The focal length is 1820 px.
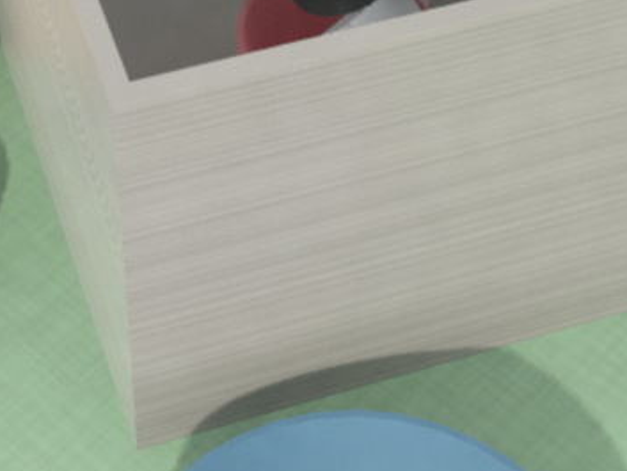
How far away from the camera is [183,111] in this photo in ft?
1.859

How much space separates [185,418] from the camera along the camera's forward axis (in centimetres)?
72.5

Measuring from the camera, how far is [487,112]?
0.625 m

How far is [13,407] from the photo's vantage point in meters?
0.741

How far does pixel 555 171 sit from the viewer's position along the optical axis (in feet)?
2.200

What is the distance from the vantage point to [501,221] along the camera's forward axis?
2.251 ft

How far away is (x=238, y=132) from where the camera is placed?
0.585m

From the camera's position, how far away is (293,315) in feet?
2.262

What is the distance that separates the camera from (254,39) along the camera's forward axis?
775mm
